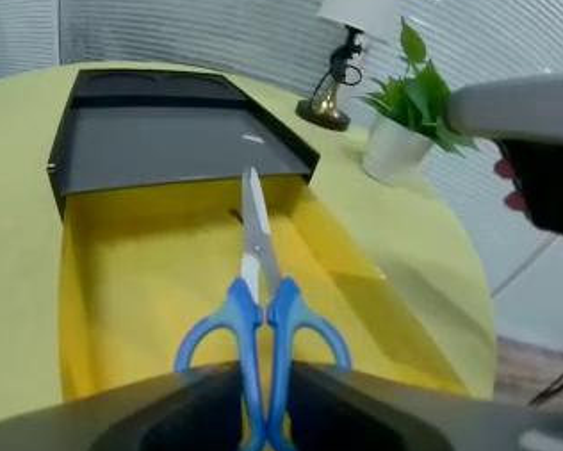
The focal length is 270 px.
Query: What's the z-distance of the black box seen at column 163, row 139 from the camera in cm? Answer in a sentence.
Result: By my estimate, the black box seen at column 163, row 139 is 21.0 centimeters from the camera.
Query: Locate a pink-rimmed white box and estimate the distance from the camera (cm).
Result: I don't see the pink-rimmed white box anywhere in the frame.
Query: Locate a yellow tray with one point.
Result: column 127, row 291
